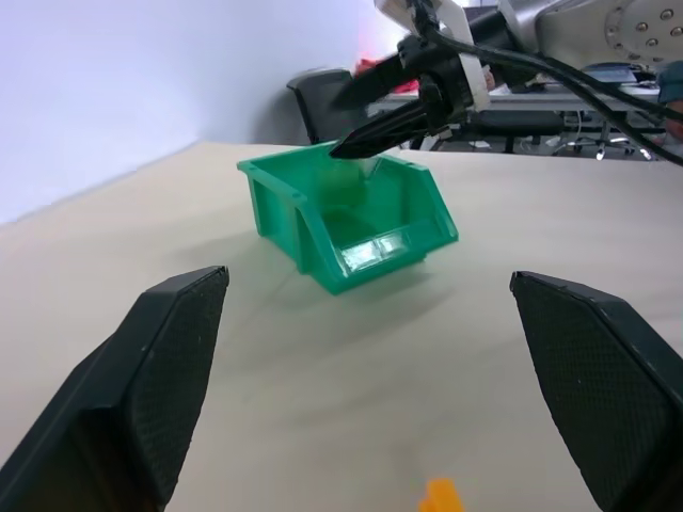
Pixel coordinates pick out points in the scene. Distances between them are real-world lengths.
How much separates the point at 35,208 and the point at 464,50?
560mm

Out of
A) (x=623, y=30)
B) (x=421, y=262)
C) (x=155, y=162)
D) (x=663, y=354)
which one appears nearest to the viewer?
(x=663, y=354)

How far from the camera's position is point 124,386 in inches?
2.25

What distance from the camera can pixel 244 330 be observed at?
0.972ft

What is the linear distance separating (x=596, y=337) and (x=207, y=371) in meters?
0.07

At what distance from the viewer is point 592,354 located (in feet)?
0.23

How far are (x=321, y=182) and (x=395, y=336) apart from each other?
207mm

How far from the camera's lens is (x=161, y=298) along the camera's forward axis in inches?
2.87

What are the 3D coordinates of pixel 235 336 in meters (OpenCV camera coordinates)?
(-0.073, 0.055, 0.290)

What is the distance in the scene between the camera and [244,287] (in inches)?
13.55

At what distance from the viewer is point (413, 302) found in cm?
31.1

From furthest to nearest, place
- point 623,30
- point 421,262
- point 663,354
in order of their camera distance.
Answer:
point 421,262 > point 623,30 > point 663,354

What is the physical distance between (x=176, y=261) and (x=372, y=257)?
190 millimetres

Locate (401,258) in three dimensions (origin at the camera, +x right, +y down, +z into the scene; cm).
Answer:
(4.8, 0.1, 33.3)

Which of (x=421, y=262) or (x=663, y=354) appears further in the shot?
(x=421, y=262)

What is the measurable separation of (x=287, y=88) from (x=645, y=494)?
96.7 cm

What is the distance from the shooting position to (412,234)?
340 millimetres

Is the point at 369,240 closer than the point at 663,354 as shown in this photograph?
No

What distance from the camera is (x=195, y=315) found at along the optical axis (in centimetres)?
7.9

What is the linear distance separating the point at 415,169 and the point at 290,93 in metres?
0.67

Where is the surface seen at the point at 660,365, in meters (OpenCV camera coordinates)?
(0.047, 0.016, 0.061)

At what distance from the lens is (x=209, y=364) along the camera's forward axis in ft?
0.29

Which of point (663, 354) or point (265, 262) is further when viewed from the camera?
point (265, 262)
